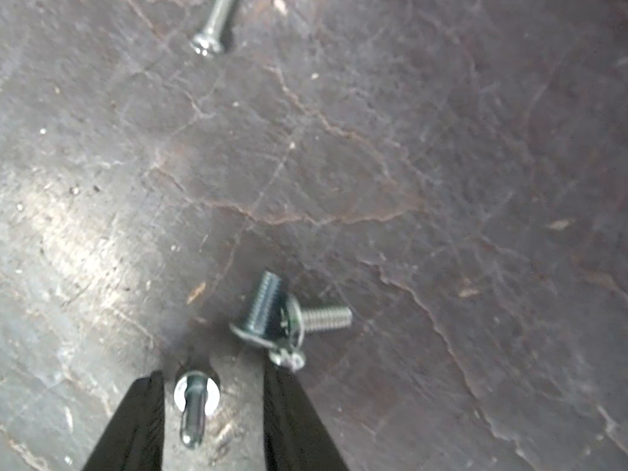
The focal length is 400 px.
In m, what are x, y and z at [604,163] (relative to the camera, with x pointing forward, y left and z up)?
(0.109, -0.063, 0.016)

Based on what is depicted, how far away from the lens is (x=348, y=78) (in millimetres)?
92

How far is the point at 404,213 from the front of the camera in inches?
4.07

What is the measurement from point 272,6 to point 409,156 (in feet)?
0.15

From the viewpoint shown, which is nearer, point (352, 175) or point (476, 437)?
point (352, 175)

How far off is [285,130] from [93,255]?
54mm

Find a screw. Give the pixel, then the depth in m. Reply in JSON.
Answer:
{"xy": [193, 407], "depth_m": 0.102}

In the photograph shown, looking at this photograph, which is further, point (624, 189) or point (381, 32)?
point (624, 189)

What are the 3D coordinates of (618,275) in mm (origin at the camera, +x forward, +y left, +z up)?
(118, -69, -7)

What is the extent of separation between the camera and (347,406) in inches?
4.52

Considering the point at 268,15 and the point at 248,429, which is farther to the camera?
the point at 248,429

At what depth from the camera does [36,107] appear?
3.09 inches

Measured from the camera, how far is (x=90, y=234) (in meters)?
0.09

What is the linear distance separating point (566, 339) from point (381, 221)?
0.05 meters

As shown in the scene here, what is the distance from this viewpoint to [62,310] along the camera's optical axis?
0.09 meters

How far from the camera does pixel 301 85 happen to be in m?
0.09

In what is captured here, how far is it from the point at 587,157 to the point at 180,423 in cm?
11.4

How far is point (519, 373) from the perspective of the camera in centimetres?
12.1
